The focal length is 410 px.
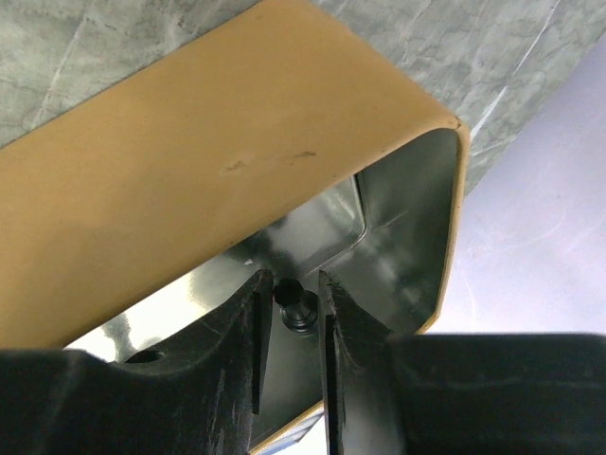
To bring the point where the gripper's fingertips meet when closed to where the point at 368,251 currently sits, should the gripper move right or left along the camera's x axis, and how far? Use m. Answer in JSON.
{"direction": "right", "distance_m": 0.031}

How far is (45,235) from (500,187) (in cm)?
25.6

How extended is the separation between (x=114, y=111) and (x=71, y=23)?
1.6 centimetres

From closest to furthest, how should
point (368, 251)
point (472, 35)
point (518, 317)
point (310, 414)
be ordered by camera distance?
point (472, 35) → point (310, 414) → point (368, 251) → point (518, 317)

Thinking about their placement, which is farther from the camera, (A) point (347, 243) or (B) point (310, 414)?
(A) point (347, 243)

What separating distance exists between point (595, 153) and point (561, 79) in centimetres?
6.9

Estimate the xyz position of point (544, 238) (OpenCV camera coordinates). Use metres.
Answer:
(0.144, 0.006, 0.240)

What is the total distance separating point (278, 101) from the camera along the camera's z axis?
71 millimetres

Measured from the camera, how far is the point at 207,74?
0.259ft

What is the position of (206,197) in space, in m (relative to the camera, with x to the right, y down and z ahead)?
(-0.015, -0.005, 0.063)

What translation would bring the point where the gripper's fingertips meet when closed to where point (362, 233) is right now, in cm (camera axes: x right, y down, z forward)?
(2.9, -1.5, 2.8)

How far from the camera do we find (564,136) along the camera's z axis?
0.230 metres

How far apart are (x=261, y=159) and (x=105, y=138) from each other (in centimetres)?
3.2

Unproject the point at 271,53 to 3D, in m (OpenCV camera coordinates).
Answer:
(-0.006, -0.033, 0.078)

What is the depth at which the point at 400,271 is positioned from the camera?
0.158 meters

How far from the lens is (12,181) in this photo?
2.98 inches

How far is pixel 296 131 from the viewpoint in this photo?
0.066 metres

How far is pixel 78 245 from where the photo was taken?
0.064 meters

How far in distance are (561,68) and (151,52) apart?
16.7 centimetres

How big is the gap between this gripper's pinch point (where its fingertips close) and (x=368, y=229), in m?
0.042

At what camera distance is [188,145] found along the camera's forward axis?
70mm

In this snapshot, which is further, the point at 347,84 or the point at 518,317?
the point at 518,317

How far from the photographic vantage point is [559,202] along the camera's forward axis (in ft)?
0.769

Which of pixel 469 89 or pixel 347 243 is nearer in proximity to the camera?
pixel 469 89

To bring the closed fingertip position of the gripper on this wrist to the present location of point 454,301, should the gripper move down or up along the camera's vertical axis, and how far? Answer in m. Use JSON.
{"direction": "down", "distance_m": 0.034}

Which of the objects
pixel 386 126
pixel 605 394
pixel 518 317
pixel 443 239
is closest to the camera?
pixel 605 394
